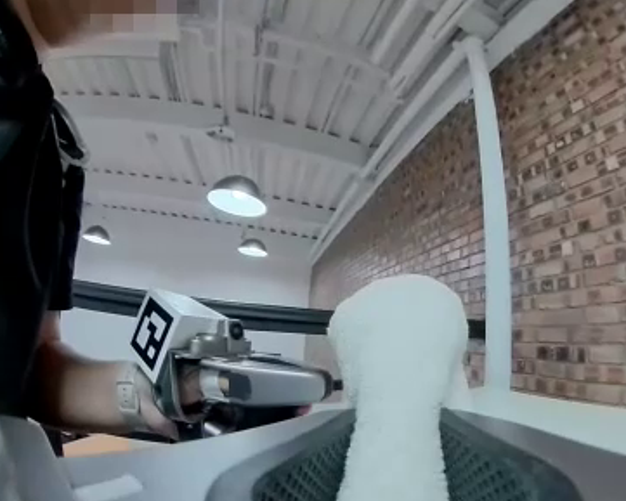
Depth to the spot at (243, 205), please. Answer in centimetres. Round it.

Looks like 235 cm.

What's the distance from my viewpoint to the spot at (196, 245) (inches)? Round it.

It's 179 in away.

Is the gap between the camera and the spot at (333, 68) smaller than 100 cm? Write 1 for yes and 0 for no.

0

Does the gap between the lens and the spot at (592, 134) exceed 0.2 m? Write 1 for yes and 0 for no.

1

